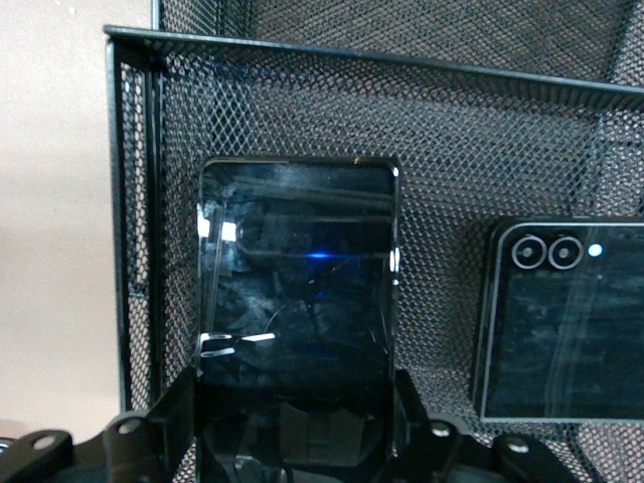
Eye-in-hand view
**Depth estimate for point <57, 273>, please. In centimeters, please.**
It's 29.4 cm away.

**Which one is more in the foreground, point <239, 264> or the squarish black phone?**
Looks like point <239, 264>.

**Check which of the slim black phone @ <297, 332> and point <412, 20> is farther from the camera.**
Point <412, 20> is further.

